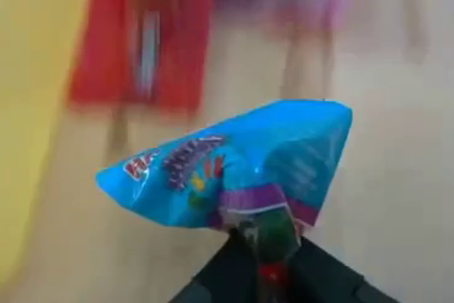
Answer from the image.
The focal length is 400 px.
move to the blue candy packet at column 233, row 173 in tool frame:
0.9 centimeters to the left, 2.4 centimeters up, 0.8 centimeters back.
